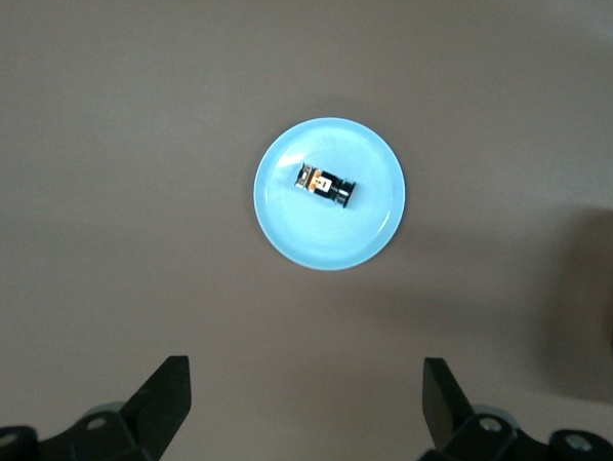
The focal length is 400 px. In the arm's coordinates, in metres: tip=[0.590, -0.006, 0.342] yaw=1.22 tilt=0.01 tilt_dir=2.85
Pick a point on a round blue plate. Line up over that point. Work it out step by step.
Round blue plate: at (330, 237)
Where the gripper would land: (323, 258)
Error right in the picture ≈ 0.008 m
Error up in the picture ≈ 0.027 m
Picture right, in the arm's axes = (cos(yaw), sin(yaw)) = (cos(1.22), sin(1.22)) = (0.344, 0.939)
Picture up, in the arm's axes = (-sin(yaw), cos(yaw)) = (-0.939, 0.344)
Move = error right × picture right + error up × picture up = 0.008 × (0.344, 0.939) + 0.027 × (-0.939, 0.344) = (-0.023, 0.017) m
New position = tip + move = (0.590, -0.006) + (-0.023, 0.017) = (0.567, 0.011) m
Length of the move = √((-0.023)² + 0.017²) = 0.029 m
Lined up before moving (within 0.02 m)? 0.029 ≥ 0.02, so no
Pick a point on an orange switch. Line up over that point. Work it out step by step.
Orange switch: at (326, 185)
Where the gripper would land: (323, 258)
Error right in the picture ≈ 0.005 m
Error up in the picture ≈ 0.091 m
Picture right, in the arm's axes = (cos(yaw), sin(yaw)) = (cos(1.22), sin(1.22)) = (0.344, 0.939)
Picture up, in the arm's axes = (-sin(yaw), cos(yaw)) = (-0.939, 0.344)
Move = error right × picture right + error up × picture up = 0.005 × (0.344, 0.939) + 0.091 × (-0.939, 0.344) = (-0.084, 0.036) m
New position = tip + move = (0.590, -0.006) + (-0.084, 0.036) = (0.506, 0.030) m
Length of the move = √((-0.084)² + 0.036²) = 0.091 m
Lined up before moving (within 0.02 m)? 0.091 ≥ 0.02, so no
